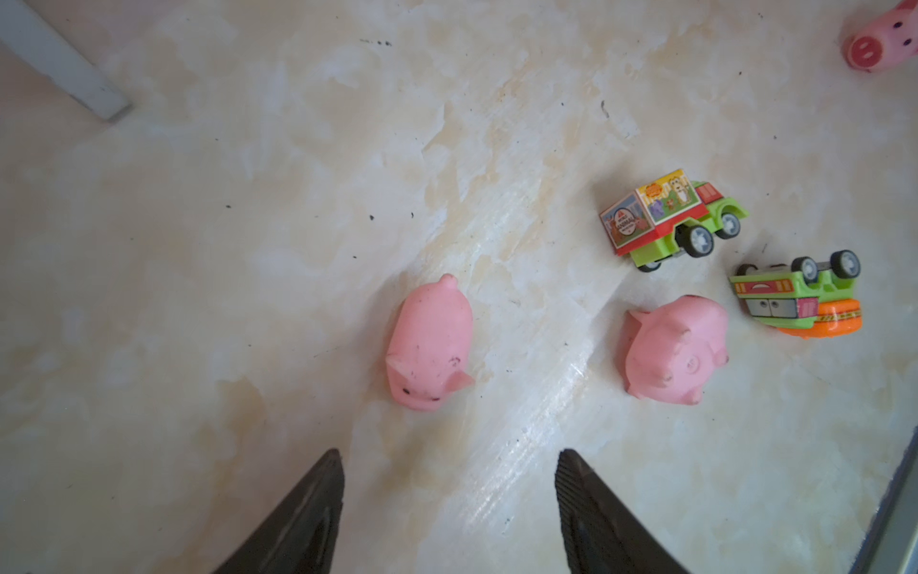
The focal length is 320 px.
**Which is horizontally closer to the right edge of the image, the green box truck or the pink pig?**
the green box truck

**If a vertical crop line were drawn between the overturned green-orange vehicle and the pink pig, which side, left or right, should you keep to retain the overturned green-orange vehicle?**
right

**If you scatter-plot the objects' pixel coordinates on matplotlib's default y-up axes without inverting them, which of the pink pig or the green box truck is plotted higher?**
the pink pig

**Is the overturned green-orange vehicle closer to the image's right edge than to its left edge?**
yes

